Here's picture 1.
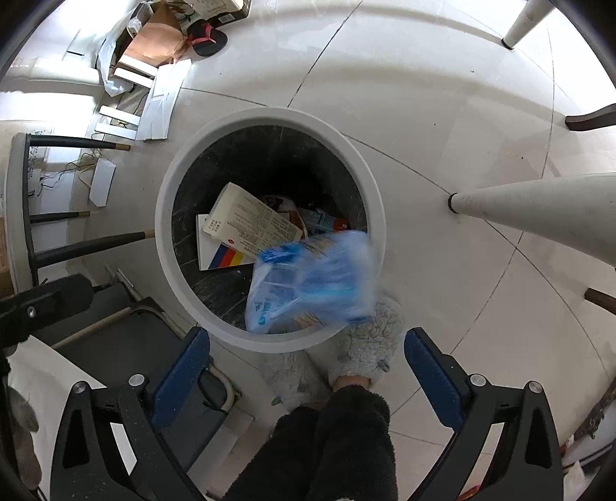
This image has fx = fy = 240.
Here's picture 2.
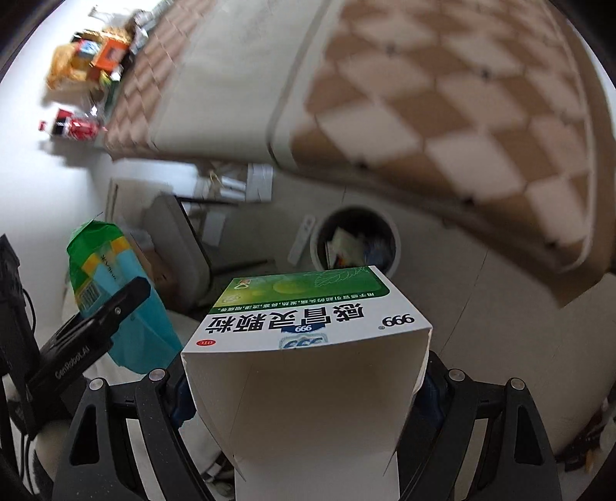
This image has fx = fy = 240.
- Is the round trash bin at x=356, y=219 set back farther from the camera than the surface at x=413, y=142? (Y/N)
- Y
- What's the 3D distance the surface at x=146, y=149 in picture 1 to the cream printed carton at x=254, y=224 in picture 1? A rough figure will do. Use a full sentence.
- As the crow flies, the surface at x=146, y=149 in picture 1 to the cream printed carton at x=254, y=224 in picture 1 is 52cm.
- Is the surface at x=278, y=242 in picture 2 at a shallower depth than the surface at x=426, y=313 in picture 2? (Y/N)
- N
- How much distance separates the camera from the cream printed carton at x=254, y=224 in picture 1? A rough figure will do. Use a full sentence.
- From where the picture was taken, the cream printed carton at x=254, y=224 in picture 1 is about 29cm away.
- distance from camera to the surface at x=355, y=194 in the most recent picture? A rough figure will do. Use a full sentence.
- The depth of the surface at x=355, y=194 in the most recent picture is 82cm.
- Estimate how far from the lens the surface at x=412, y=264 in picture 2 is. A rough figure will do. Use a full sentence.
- The surface at x=412, y=264 in picture 2 lies at roughly 76cm from the camera.
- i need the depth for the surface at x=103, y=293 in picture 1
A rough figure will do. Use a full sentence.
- From the lens, the surface at x=103, y=293 in picture 1 is about 49cm away.
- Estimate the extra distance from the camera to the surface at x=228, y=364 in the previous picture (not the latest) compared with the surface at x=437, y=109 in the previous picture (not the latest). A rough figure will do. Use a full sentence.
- The difference in camera distance, the surface at x=228, y=364 in the previous picture (not the latest) minus the surface at x=437, y=109 in the previous picture (not the latest), is 23cm.
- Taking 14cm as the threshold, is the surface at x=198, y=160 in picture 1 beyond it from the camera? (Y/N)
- Y
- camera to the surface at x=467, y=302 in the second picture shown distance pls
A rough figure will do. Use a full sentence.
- Looking through the camera, the surface at x=467, y=302 in the second picture shown is about 68cm away.
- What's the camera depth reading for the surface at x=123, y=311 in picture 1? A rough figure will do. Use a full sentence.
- Relative to the camera, the surface at x=123, y=311 in picture 1 sits at a depth of 49cm.
